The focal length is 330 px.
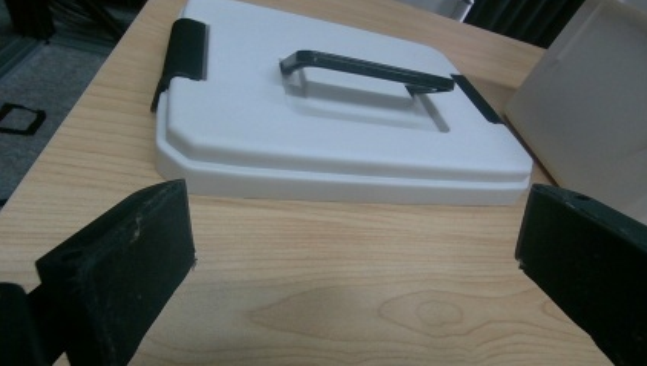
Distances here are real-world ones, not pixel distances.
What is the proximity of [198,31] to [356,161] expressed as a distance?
13.5cm

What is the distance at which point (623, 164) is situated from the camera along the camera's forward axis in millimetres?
217

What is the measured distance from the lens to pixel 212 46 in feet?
0.678

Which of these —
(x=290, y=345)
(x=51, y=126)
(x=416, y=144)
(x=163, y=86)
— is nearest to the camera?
(x=290, y=345)

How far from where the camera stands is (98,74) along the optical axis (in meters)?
0.200

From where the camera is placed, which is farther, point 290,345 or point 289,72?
point 289,72

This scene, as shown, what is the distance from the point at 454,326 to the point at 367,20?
380 millimetres

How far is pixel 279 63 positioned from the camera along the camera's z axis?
0.216 meters

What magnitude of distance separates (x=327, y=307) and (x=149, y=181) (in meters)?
0.102

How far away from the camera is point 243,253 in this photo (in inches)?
5.82

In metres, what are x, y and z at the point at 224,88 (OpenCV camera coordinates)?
(-0.054, -0.052, 0.181)

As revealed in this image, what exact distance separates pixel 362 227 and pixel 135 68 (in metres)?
0.177

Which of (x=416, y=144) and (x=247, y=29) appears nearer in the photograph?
(x=416, y=144)

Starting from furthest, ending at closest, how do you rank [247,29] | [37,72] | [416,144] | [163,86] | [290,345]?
[37,72] → [247,29] → [416,144] → [163,86] → [290,345]

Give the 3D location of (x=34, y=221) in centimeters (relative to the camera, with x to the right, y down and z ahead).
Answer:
(-11.5, 1.5, 13.1)

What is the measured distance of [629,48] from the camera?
21.6cm

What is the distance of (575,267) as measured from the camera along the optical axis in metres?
0.075

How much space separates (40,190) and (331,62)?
15.0 cm

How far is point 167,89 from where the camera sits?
6.93 inches

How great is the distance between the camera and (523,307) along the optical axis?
0.572 feet

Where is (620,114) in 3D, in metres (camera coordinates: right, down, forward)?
(0.197, -0.046, 0.219)

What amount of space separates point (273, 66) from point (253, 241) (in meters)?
0.116

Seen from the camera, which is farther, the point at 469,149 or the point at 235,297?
the point at 469,149
